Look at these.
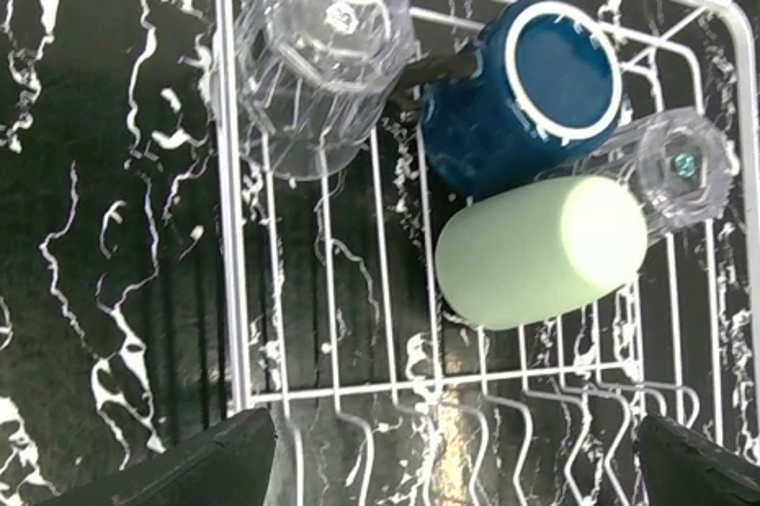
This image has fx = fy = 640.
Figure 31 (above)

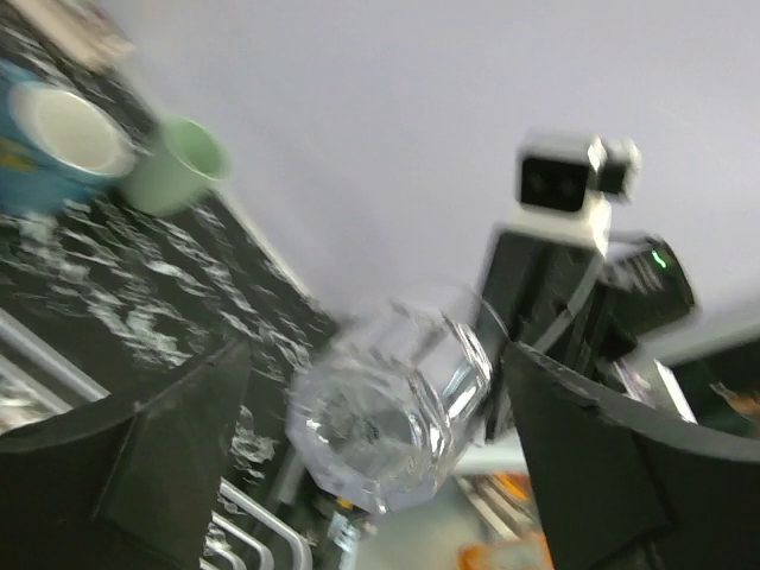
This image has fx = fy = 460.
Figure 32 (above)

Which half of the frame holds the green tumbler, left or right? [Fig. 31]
right
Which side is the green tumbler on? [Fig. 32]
left
